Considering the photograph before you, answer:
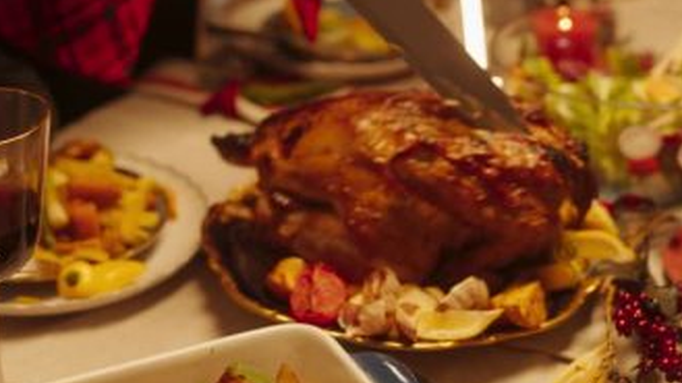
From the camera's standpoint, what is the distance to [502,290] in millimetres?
1131

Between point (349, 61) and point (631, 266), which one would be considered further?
point (349, 61)

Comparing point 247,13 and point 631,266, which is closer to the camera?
point 631,266

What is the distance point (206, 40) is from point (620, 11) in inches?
24.6

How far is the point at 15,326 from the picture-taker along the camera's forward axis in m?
1.17

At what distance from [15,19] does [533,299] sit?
0.77 meters

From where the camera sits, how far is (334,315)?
3.56ft

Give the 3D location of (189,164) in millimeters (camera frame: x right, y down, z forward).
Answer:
(-174, -31, 1481)

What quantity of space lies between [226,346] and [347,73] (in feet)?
2.45

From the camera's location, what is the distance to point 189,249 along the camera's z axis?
1.24m

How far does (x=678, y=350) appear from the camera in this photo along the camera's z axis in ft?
3.50

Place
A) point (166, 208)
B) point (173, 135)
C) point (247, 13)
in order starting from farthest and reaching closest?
point (247, 13) > point (173, 135) > point (166, 208)

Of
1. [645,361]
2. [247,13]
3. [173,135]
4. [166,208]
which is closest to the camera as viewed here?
[645,361]

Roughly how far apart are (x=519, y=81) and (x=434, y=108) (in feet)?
1.00

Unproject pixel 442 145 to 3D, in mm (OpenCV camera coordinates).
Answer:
(87, -39, 1104)

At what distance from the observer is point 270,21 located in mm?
1791

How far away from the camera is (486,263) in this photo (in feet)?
3.72

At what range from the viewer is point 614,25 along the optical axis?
1.75 m

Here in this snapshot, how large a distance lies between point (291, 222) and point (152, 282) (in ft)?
0.46

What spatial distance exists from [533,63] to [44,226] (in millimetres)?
607

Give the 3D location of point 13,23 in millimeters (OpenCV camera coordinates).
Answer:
(-394, -202, 1542)

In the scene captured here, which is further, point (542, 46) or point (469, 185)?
point (542, 46)

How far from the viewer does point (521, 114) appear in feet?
3.94
